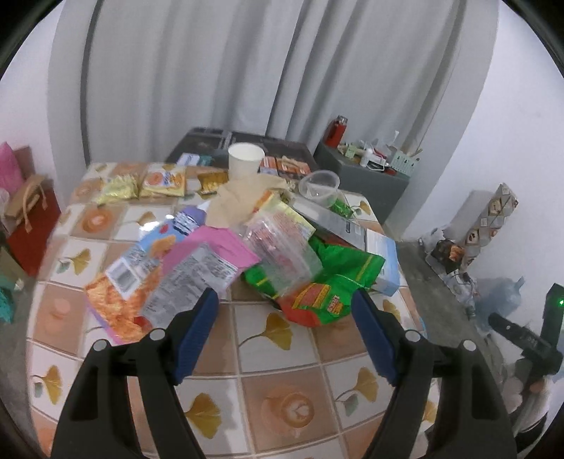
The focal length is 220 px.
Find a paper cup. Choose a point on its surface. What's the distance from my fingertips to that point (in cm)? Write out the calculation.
Where the fingertips would meet: pixel (281, 294), depth ≈ 13.1 cm
Paper cup: pixel (245, 161), depth ≈ 38.6 cm
Forward = object depth − fingertip depth = 38.6 − 13.1 = 25.5 cm
Right of the fingertips ≈ -6.9 cm
Down from the fingertips ≈ -17.8 cm
Straight-line distance = √(forward² + right² + down²) = √(25.5² + (-6.9)² + (-17.8)²) = 31.9 cm
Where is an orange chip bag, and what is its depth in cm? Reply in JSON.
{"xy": [116, 300], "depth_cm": 18.4}
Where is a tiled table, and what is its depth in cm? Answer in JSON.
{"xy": [275, 357], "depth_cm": 22.4}
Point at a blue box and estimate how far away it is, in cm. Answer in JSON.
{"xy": [390, 275], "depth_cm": 33.3}
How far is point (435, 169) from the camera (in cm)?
105.6
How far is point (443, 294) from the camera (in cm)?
109.2
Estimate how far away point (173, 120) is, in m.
0.837
